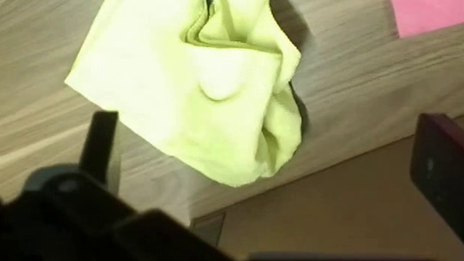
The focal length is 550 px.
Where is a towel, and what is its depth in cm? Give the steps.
Location: (174, 35)
Edges: (101, 6), (296, 103)
Size in pixels = √((296 − 101)² + (103 − 6)²) = 218 px
Real size ≈ 19.9 cm
Depth = focal length × real size ÷ size in pixels = 550 × 19.9 ÷ 218 = 50.2 cm
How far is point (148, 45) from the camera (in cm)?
51.2
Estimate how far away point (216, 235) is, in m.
0.512
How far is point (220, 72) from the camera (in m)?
0.455
